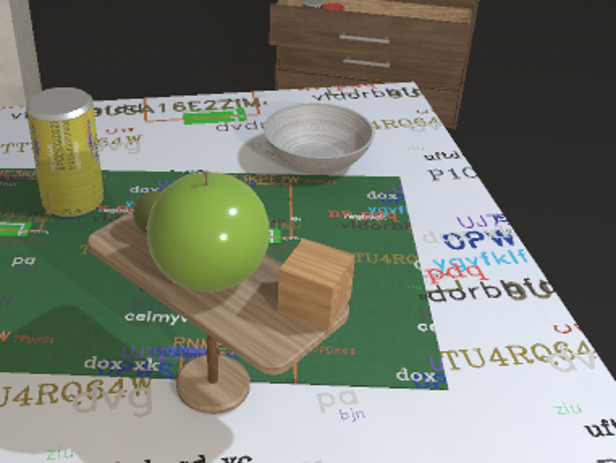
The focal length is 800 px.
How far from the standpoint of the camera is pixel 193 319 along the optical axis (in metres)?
0.54

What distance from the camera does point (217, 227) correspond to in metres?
0.51

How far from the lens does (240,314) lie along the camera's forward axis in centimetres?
54.0

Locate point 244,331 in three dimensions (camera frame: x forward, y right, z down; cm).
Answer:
(52.8, -4.2, 6.5)

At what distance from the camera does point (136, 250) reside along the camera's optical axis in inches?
23.12

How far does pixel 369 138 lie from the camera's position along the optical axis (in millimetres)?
905

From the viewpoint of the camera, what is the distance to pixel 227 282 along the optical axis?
526mm

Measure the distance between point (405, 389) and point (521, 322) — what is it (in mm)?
138

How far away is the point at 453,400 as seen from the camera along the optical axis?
2.158ft

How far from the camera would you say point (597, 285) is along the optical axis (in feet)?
7.24

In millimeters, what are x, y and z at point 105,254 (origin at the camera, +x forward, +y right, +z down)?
(581, -150, 17)

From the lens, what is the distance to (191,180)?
529 millimetres

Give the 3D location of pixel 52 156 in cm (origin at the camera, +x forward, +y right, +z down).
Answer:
(76.6, -25.2, -7.4)
